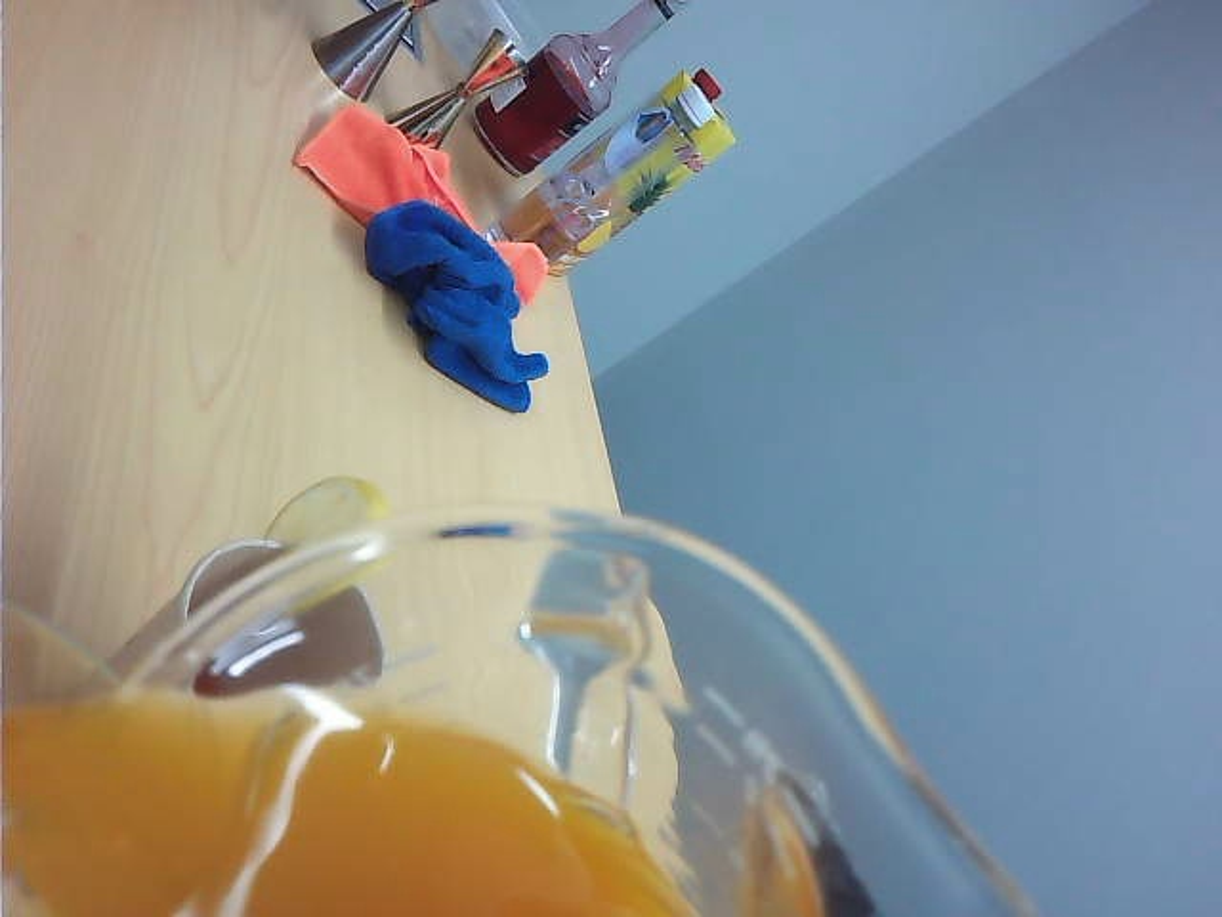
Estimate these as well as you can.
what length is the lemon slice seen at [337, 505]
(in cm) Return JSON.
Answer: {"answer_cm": 4.3}
